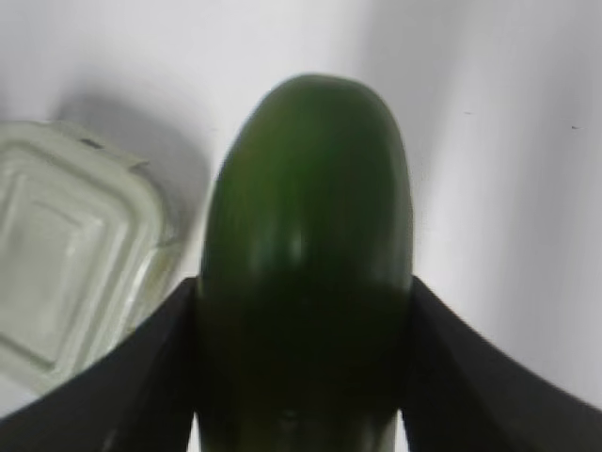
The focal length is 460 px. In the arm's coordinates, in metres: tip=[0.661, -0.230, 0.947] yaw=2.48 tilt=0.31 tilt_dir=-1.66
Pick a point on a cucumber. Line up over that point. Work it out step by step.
Cucumber: pixel (305, 255)
Where the gripper would land: (298, 305)
Error right in the image: about 0.006 m
Error up in the image: about 0.021 m
Image right, in the arm's axes = (cos(yaw), sin(yaw)) = (cos(2.48), sin(2.48)) = (-0.789, 0.614)
Image up, in the arm's axes = (-sin(yaw), cos(yaw)) = (-0.614, -0.789)
Move = error right * image right + error up * image up = 0.006 * (-0.789, 0.614) + 0.021 * (-0.614, -0.789) = (-0.018, -0.013) m
Target = tip + move = (0.661, -0.230) + (-0.018, -0.013) = (0.643, -0.243) m
Distance to move = sqrt((-0.018)^2 + (-0.013)^2) = 0.022 m
Lined up before moving (within 0.02 m)? 0.022 >= 0.02, so no
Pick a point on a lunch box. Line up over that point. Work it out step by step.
Lunch box: pixel (71, 255)
Where the gripper would land: (298, 305)
Error right in the image: about -0.131 m
Error up in the image: about -0.017 m (measured in the arm's xy plane; from this camera angle, the point appears above the landing spot)
Image right, in the arm's axes = (cos(yaw), sin(yaw)) = (cos(2.48), sin(2.48)) = (-0.789, 0.614)
Image up, in the arm's axes = (-sin(yaw), cos(yaw)) = (-0.614, -0.789)
Move = error right * image right + error up * image up = -0.131 * (-0.789, 0.614) + (-0.017) * (-0.614, -0.789) = (0.114, -0.067) m
Target = tip + move = (0.661, -0.230) + (0.114, -0.067) = (0.775, -0.297) m
Distance to move = sqrt(0.114^2 + (-0.067)^2) = 0.132 m
Lined up before moving (within 0.02 m)? 0.132 >= 0.02, so no
